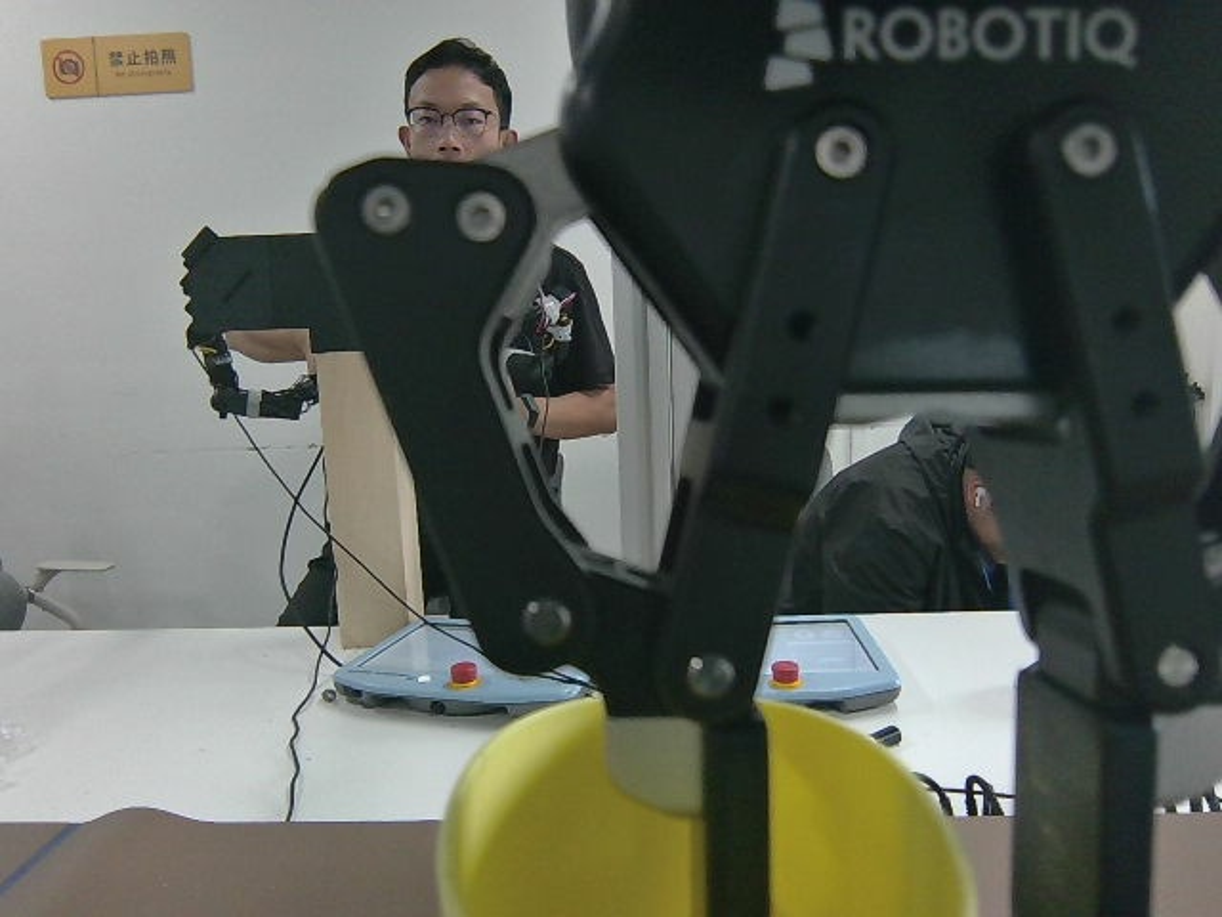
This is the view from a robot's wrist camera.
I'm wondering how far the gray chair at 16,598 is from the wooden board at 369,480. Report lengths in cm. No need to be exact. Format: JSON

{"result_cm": 153}

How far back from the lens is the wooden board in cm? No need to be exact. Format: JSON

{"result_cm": 117}

